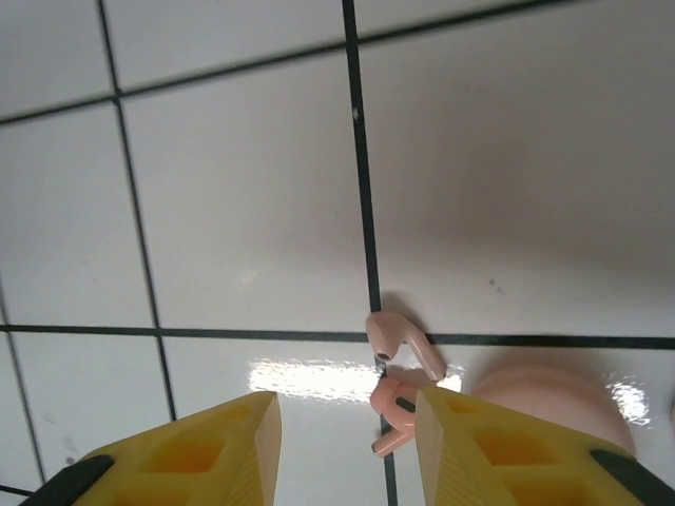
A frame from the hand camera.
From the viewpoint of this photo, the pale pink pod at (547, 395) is thirteen centimetres away.
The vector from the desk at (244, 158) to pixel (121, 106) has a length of six centimetres.
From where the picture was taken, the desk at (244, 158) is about fifteen centimetres away.
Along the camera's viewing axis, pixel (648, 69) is eleven centimetres out.
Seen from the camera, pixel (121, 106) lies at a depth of seventeen centimetres.
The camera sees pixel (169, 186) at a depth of seventeen centimetres.
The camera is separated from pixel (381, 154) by fourteen centimetres.
